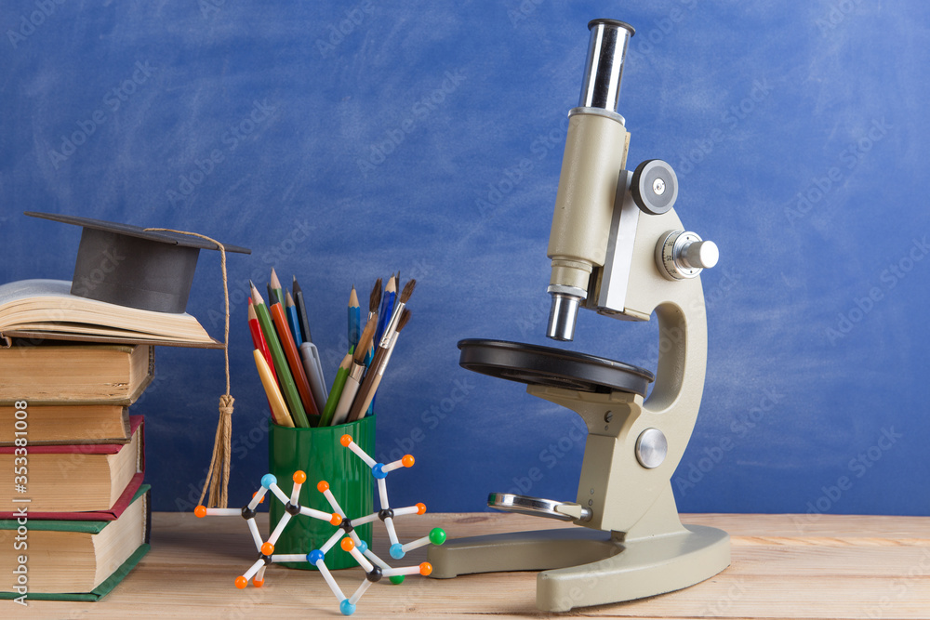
- Checking: how far is the pencil holder from my camera right now, in cm?
- As far as I can tell, the pencil holder is 67.1 cm from the camera.
- In this picture, how far from the camera is the mortarboard, in cm?
- From the viewpoint of this photo, the mortarboard is 63.5 cm away.
- What depth would a depth sensor at the camera report for the pencil @ (280, 361), in cm?
- From where the picture was taken, the pencil @ (280, 361) is about 67.8 cm away.
- Work out how far the molecular model @ (339, 535) is from the pencil holder @ (329, 469). Answer in cm.
- In the real scene, the molecular model @ (339, 535) and the pencil holder @ (329, 469) are separated by 4.6 cm, point to point.
